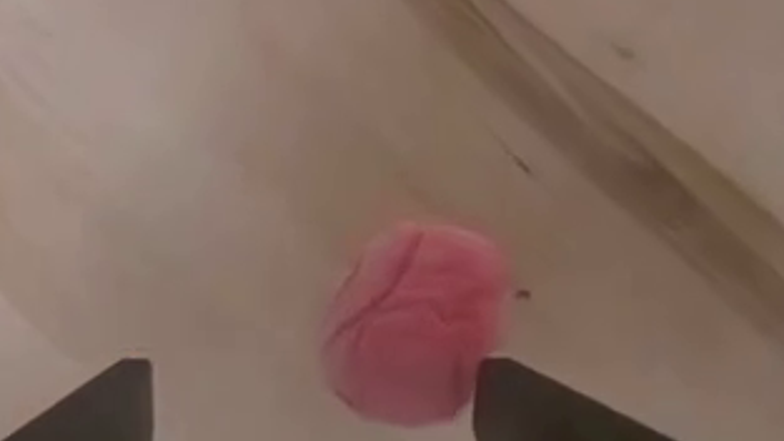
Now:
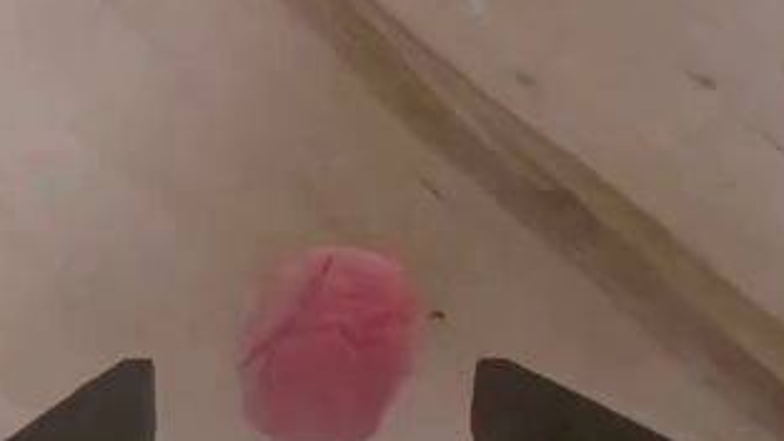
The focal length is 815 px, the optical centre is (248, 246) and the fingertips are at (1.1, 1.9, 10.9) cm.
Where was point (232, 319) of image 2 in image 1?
[317, 294]
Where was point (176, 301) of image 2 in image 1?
[257, 277]
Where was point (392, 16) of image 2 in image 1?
out of view
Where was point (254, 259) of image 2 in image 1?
[341, 233]
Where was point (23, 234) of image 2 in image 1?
[109, 207]
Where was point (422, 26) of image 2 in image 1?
out of view
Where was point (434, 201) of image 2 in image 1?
[524, 177]
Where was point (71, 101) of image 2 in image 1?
[159, 74]
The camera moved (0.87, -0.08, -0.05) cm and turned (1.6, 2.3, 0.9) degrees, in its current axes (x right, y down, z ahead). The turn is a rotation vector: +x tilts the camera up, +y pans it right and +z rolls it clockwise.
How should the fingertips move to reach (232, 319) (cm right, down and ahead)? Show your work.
Match in image 1: (317, 294)
Lens distortion: small
Corrected for the turn = (317, 294) rotated by (-1.6, -2.3, -0.9) degrees = (285, 316)
Shift in x = 285 - 232 = 53 px
Pixels from centre = 285 - 248 = 37 px
Depth = (focal length * move right - pixels from centre * move ahead) / shift = (815 * 0.87 - 37 * (-0.05)) / 53 = (709.05 - (-1.85)) / 53 = 710.9 / 53 = 13.4 cm
Right of the camera = (x - centre x) * depth / focal length = (232 - 248) * 13.4 / 815 = -0.3 cm
Down from the camera = (y - centre y) * depth / focal length = (319 - 246) * 13.4 / 815 = 1.2 cm
From the fingertips = (right, down, depth) - fingertips = (-0.3, 1.2, 13.4) - (1.1, 1.9, 10.9) = (-1.4, -0.7, 2.5) cm
Between the fingers? no
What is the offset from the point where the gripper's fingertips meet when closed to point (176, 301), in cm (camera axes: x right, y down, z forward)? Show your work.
Match in image 1: (257, 277)
Lens distortion: small
Corrected for the turn = (257, 277) rotated by (-1.6, -2.3, -0.9) degrees = (225, 300)
Shift in x = 225 - 176 = 49 px
Pixels from centre = 225 - 248 = -23 px
Depth = (focal length * move right - pixels from centre * move ahead) / shift = (815 * 0.87 - (-23) * (-0.05)) / 49 = (709.05 - 1.15) / 49 = 707.9 / 49 = 14.4 cm
Right of the camera = (x - centre x) * depth / focal length = (176 - 248) * 14.4 / 815 = -1.3 cm
Down from the camera = (y - centre y) * depth / focal length = (301 - 246) * 14.4 / 815 = 1.0 cm
From the fingertips = (right, down, depth) - fingertips = (-1.3, 1.0, 14.4) - (1.1, 1.9, 10.9) = (-2.4, -0.9, 3.5) cm
Between the fingers? no
